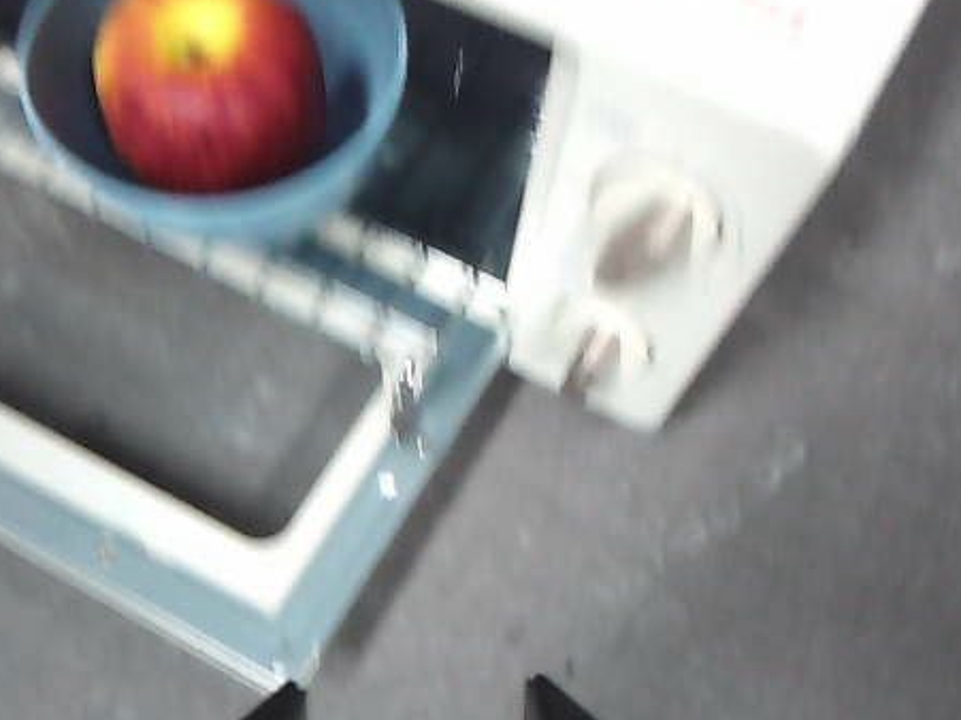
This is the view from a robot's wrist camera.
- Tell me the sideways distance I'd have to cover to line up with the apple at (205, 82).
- 6 centimeters left.
